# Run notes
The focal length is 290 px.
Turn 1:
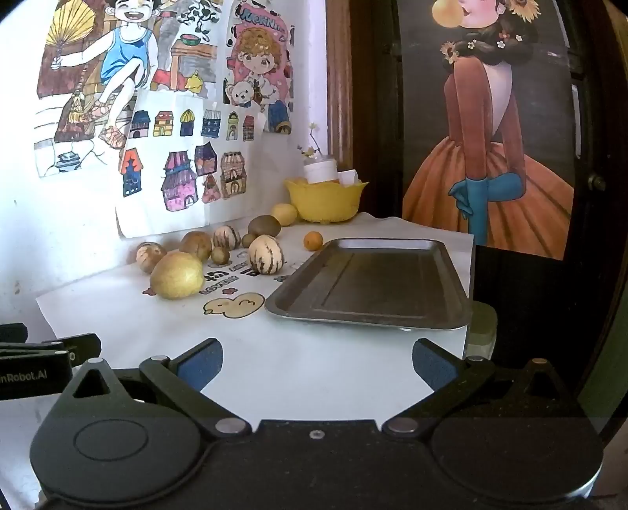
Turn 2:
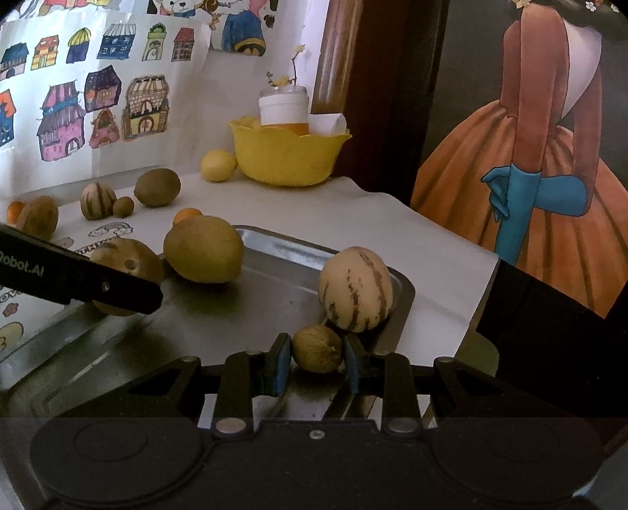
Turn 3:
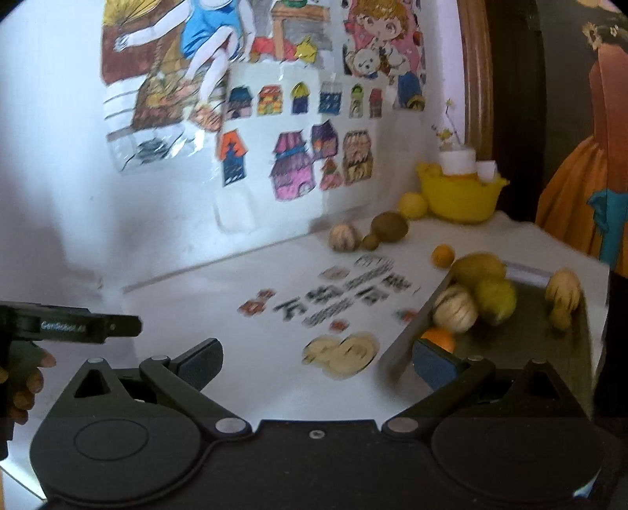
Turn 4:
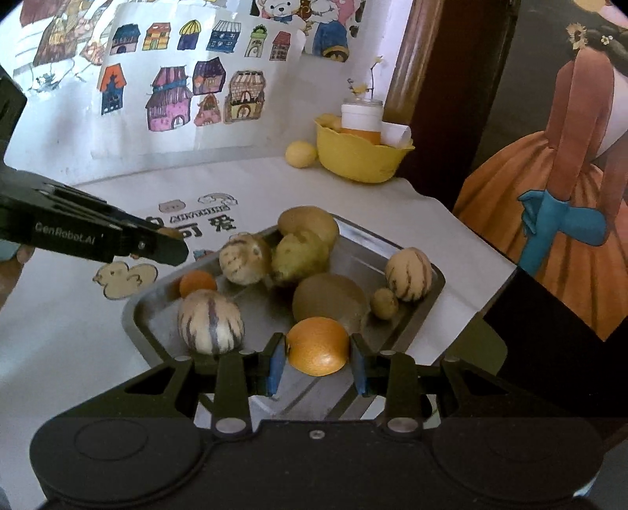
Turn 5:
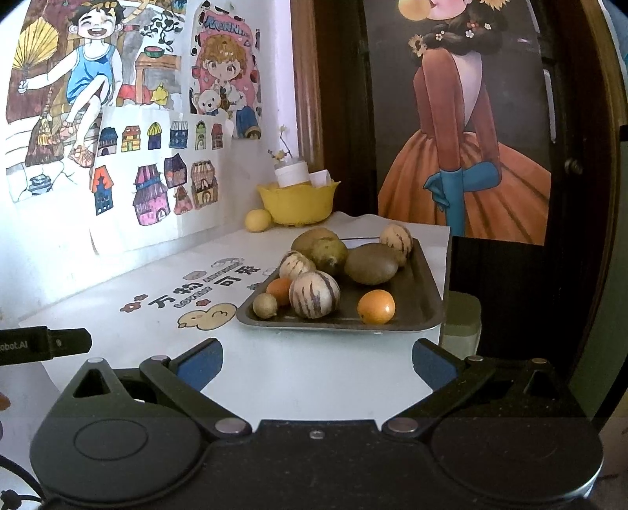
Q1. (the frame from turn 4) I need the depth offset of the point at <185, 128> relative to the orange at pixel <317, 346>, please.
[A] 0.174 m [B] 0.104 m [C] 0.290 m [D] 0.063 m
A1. [C]

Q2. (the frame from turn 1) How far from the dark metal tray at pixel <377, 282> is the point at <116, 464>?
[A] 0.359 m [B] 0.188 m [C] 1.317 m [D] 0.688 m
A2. [A]

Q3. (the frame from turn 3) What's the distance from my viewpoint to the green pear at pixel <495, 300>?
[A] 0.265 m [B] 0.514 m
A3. [A]

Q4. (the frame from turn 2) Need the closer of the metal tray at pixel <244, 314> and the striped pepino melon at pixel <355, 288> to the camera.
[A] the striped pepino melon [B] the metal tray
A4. [A]

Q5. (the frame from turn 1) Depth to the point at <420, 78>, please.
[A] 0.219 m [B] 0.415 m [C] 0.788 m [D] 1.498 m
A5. [C]

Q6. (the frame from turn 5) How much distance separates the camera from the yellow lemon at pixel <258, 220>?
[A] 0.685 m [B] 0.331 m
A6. [A]

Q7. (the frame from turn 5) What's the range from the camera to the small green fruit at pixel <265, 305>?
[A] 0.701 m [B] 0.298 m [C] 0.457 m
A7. [B]

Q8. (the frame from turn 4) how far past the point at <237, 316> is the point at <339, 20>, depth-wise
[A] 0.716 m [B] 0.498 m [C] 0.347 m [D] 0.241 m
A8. [D]

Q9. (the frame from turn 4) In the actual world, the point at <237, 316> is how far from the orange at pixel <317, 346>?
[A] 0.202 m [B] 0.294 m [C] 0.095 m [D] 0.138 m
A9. [C]

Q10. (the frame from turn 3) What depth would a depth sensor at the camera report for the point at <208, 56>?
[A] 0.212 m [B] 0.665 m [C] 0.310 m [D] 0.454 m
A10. [C]

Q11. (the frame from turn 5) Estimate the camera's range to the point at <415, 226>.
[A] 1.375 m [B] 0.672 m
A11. [B]

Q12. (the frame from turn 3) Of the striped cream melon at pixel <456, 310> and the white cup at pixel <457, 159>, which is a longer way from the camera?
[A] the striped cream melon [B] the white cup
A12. [B]

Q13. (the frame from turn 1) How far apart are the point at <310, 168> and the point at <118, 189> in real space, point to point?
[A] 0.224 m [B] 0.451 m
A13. [B]

